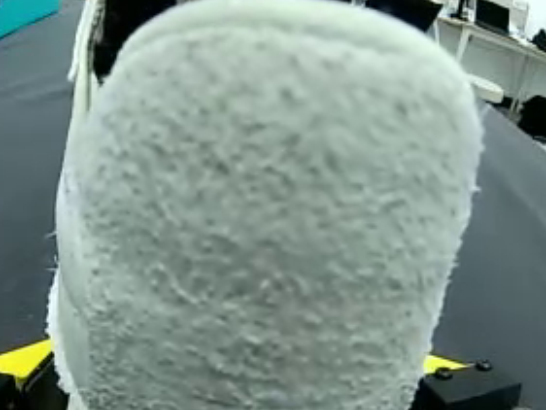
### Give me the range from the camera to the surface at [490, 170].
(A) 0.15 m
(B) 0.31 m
B

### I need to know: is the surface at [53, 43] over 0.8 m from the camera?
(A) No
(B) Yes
A

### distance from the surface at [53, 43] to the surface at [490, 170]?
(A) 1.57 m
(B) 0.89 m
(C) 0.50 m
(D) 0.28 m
C

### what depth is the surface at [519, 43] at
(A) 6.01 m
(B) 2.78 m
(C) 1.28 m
B

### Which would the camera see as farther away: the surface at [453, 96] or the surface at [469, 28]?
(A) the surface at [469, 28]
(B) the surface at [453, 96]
A

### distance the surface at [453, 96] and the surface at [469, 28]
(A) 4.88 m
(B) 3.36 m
B

